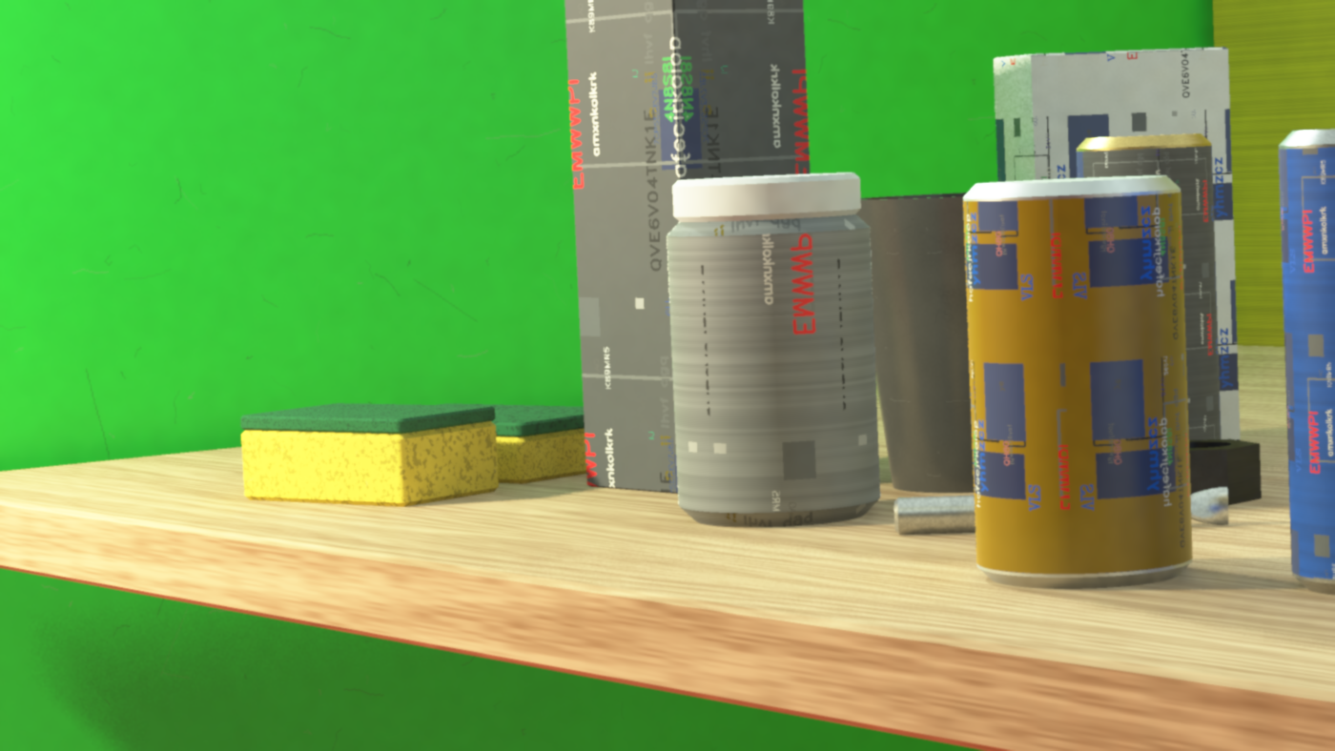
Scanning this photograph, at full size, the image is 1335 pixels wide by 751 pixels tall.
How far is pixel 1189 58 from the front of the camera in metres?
1.368

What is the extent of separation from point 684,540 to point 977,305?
0.627ft

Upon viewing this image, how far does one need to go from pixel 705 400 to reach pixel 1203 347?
0.732 feet

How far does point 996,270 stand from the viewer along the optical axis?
37.74 inches

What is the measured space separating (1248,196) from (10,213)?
0.810 meters

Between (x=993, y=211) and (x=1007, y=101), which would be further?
(x=1007, y=101)

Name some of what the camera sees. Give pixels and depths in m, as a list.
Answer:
- sponge [370,454]: 1.273 m
- jar [772,351]: 1.135 m

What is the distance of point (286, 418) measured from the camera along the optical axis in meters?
1.301

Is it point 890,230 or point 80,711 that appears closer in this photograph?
point 890,230

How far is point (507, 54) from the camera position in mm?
1687

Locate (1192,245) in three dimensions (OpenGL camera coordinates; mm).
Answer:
(205, 51, -1245)

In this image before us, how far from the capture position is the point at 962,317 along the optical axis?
121.6cm

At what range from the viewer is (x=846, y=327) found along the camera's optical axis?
1145 mm

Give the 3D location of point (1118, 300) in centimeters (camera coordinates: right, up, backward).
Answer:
(13.4, 2.2, -94.8)

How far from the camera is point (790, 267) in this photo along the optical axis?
1134 millimetres

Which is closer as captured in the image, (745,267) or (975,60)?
(745,267)

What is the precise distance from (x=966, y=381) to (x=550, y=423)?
20.7cm

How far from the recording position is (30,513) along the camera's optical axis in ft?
4.401
